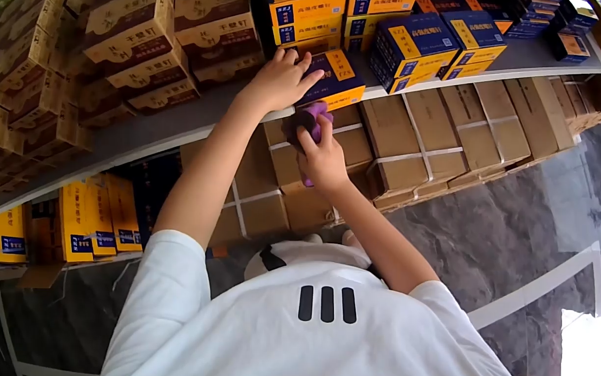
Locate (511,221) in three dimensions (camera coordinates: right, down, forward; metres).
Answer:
(1.329, 0.211, 1.561)

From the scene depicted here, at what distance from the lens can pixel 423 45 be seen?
17.38 inches

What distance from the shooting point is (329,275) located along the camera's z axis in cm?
35.6

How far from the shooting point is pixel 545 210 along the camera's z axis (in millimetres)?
1601

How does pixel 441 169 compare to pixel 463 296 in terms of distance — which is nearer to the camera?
pixel 441 169

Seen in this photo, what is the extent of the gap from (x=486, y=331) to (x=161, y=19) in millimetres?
2123

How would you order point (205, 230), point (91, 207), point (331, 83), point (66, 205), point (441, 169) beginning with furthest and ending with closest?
point (91, 207) → point (66, 205) → point (441, 169) → point (331, 83) → point (205, 230)

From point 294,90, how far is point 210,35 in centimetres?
18.4

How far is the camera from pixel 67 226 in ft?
2.89

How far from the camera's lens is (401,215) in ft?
5.11

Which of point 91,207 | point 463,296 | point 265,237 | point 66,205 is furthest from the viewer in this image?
point 463,296

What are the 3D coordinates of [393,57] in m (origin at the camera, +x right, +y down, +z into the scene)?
(0.156, -0.218, 0.454)

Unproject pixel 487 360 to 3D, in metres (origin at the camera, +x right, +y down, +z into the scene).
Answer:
(0.190, 0.177, 0.228)

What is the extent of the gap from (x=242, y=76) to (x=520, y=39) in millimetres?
751

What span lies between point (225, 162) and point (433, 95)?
73.2 centimetres

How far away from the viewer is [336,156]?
48.3 centimetres

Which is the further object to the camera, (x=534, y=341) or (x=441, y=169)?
(x=534, y=341)

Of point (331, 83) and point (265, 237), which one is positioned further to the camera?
point (265, 237)

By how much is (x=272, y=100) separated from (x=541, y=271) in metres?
2.15

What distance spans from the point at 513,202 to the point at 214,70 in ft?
6.23

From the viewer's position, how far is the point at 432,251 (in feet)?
5.15

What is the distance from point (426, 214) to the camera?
5.075 ft

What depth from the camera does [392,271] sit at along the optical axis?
17.08 inches
